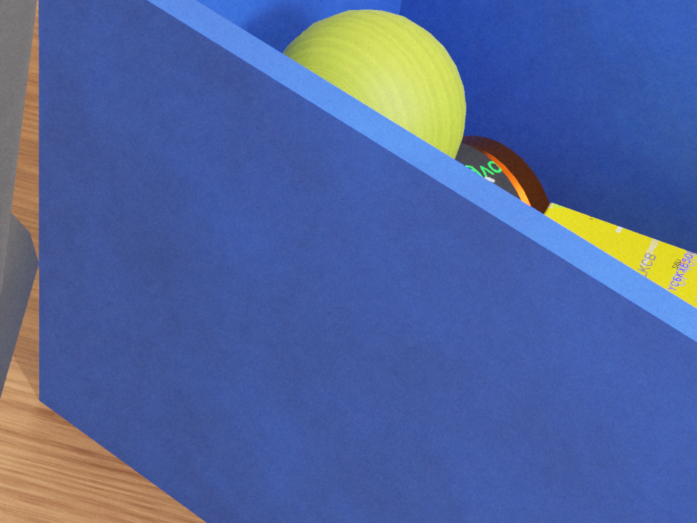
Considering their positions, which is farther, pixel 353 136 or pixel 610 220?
pixel 610 220

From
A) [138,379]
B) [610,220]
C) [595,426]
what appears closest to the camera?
[595,426]

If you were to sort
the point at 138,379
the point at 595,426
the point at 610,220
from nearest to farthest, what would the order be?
1. the point at 595,426
2. the point at 138,379
3. the point at 610,220

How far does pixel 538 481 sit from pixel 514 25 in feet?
0.796

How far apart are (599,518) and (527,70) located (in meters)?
0.253

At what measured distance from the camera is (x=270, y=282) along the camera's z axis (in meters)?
0.810

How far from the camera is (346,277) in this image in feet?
2.564

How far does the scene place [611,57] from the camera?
930 millimetres

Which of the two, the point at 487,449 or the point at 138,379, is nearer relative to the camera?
the point at 487,449

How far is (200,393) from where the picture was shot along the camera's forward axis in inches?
34.33

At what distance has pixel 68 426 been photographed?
3.088 feet

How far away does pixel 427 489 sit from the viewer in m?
0.811

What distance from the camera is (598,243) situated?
3.026ft

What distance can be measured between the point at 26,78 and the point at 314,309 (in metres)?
0.190

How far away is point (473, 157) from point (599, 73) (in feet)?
0.188

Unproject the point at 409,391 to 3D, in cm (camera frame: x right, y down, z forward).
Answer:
(1.9, 4.1, 79.0)

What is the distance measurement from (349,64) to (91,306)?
128mm

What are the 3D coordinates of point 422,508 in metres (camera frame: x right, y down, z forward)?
(0.024, 0.080, 0.819)

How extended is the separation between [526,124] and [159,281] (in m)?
0.193

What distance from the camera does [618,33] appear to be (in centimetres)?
92.1

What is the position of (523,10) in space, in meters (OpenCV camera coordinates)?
(0.066, -0.094, 0.948)

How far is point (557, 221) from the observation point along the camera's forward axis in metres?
0.929

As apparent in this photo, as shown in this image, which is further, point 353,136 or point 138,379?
point 138,379
